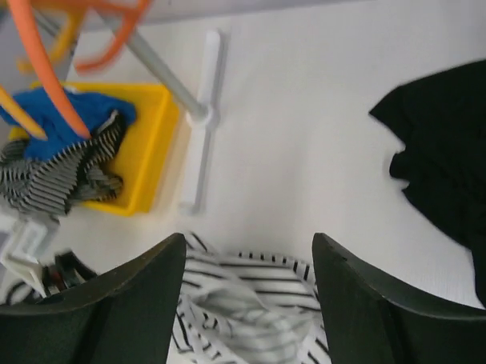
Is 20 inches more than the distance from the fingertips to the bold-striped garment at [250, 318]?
Yes.
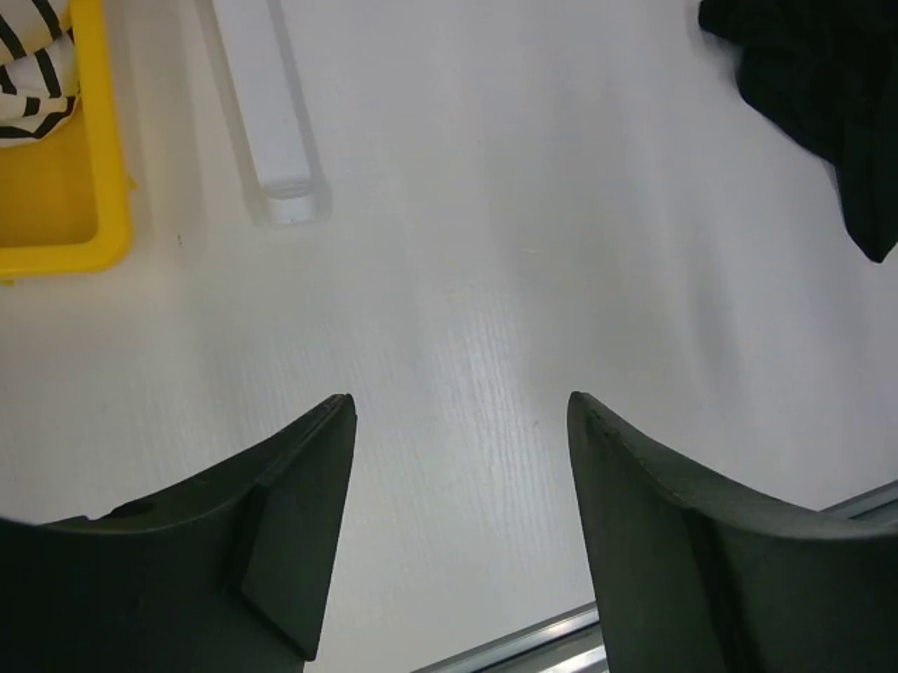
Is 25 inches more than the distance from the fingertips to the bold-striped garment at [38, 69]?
Yes.
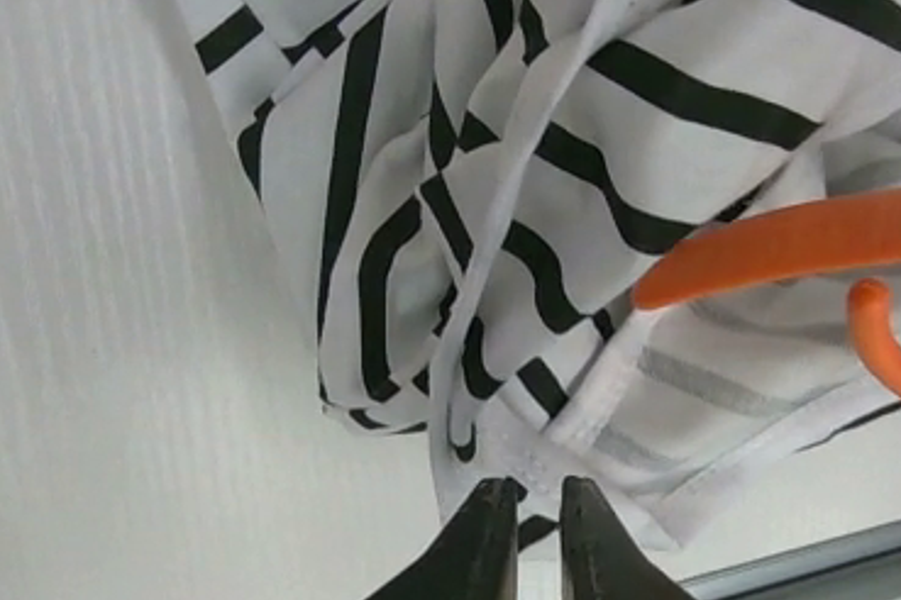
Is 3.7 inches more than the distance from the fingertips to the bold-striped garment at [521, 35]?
Yes.
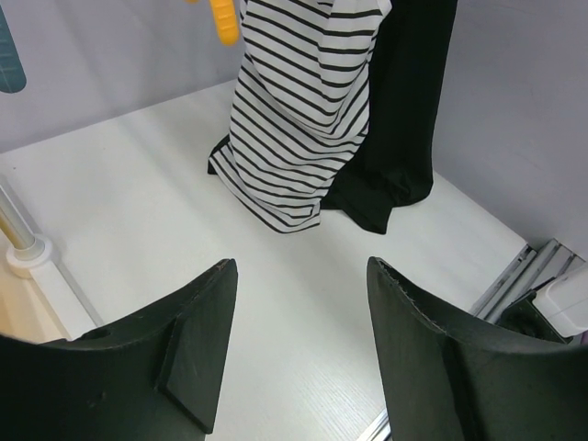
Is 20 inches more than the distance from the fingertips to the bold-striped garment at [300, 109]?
Yes.
